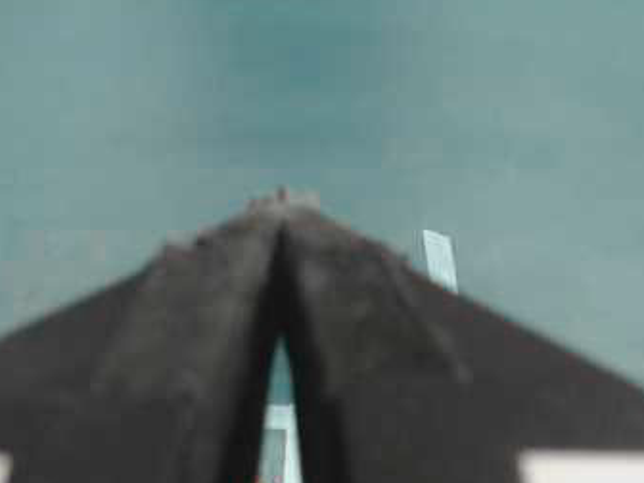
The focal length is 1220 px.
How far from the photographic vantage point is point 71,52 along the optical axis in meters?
0.559

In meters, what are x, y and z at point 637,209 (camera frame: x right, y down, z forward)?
(0.127, -0.013, 0.497)

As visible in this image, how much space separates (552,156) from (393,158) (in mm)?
68

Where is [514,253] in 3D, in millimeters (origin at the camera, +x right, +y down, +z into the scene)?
(74, 5, 474)

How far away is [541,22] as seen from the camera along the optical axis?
0.596 meters

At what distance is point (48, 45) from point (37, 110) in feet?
0.168

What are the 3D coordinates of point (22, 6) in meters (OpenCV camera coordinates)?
(-0.147, -0.115, 0.587)

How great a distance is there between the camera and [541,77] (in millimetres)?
563

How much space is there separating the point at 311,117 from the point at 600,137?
0.411ft

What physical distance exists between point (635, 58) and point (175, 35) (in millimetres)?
217

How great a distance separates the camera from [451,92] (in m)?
0.551

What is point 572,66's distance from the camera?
0.571 metres

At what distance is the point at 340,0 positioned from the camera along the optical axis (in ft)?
1.972

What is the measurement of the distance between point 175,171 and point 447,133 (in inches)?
4.70

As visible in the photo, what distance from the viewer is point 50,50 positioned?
0.560 metres

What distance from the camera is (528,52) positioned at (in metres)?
0.576

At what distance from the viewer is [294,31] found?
0.581 meters
